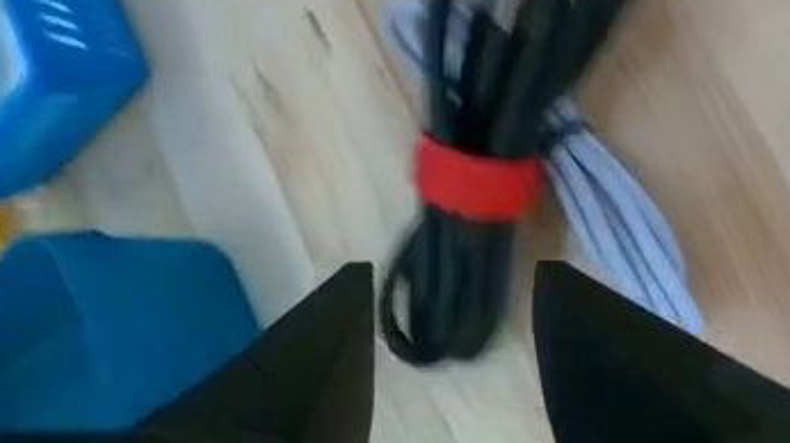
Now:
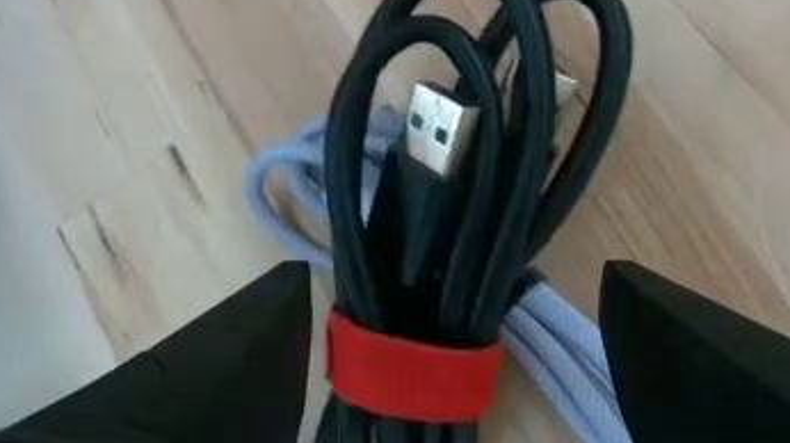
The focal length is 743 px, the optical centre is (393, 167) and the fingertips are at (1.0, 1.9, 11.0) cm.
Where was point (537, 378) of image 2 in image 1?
[566, 207]
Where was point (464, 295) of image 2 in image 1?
[513, 124]
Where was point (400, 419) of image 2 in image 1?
[462, 218]
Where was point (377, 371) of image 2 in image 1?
[448, 179]
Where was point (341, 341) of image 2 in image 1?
[425, 154]
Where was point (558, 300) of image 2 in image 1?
[591, 142]
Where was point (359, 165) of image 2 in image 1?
[445, 23]
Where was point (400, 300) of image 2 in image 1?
[467, 125]
